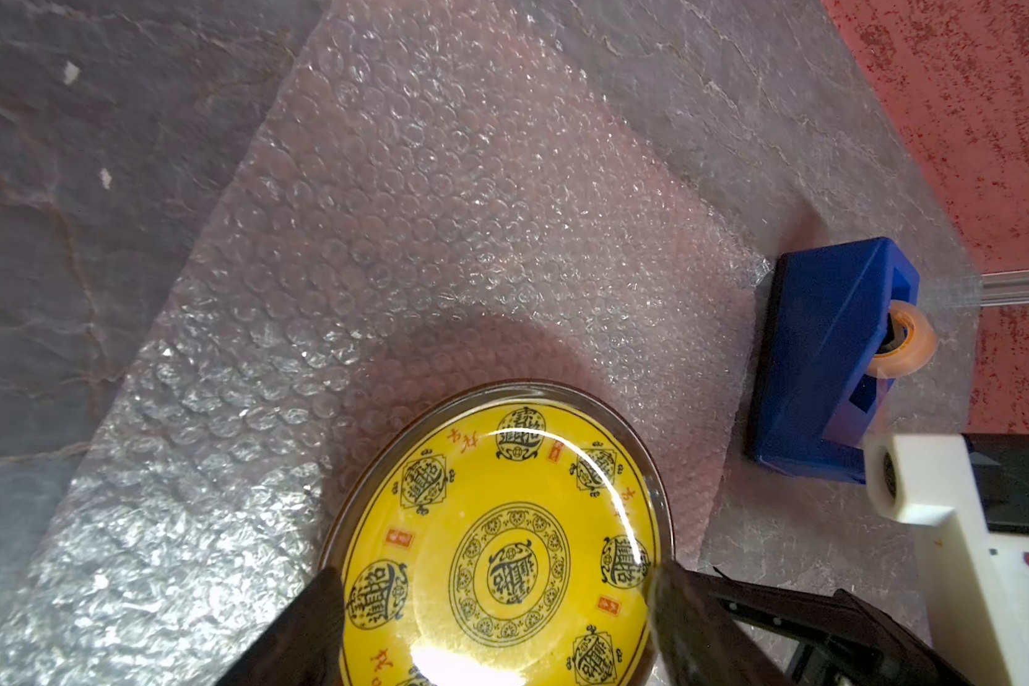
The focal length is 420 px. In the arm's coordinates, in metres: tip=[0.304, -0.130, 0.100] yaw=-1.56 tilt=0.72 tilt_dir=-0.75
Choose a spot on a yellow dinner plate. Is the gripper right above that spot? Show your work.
Yellow dinner plate: pixel (498, 538)
Spot straight below the gripper: (405, 497)
Offset right in the picture ~ 0.041 m
Offset up in the picture ~ -0.023 m
Picture right, in the arm's axes = (cos(yaw), sin(yaw)) = (cos(-1.56), sin(-1.56)) = (0.011, -1.000)
Picture up, in the arm's axes = (-sin(yaw), cos(yaw)) = (1.000, 0.011)
Move = offset right * picture right + offset up * picture up = 0.041 * (0.011, -1.000) + (-0.023) * (1.000, 0.011) = (-0.023, -0.041) m
Target = tip + move = (0.304, -0.130) + (-0.023, -0.041) = (0.281, -0.171) m
Distance to move = sqrt((-0.023)**2 + (-0.041)**2) = 0.047 m
Lined up (within 0.02 m)? 0.047 >= 0.02, so no
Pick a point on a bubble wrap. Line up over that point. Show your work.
Bubble wrap: pixel (452, 236)
Spot straight below the gripper: (405, 497)
Offset right in the picture ~ 0.028 m
Offset up in the picture ~ 0.100 m
Picture right, in the arm's axes = (cos(yaw), sin(yaw)) = (cos(-1.56), sin(-1.56)) = (0.011, -1.000)
Picture up, in the arm's axes = (-sin(yaw), cos(yaw)) = (1.000, 0.011)
Move = offset right * picture right + offset up * picture up = 0.028 * (0.011, -1.000) + 0.100 * (1.000, 0.011) = (0.100, -0.027) m
Target = tip + move = (0.304, -0.130) + (0.100, -0.027) = (0.404, -0.157) m
Distance to move = sqrt(0.100**2 + (-0.027)**2) = 0.104 m
Lined up already (within 0.02 m)? 0.104 >= 0.02, so no
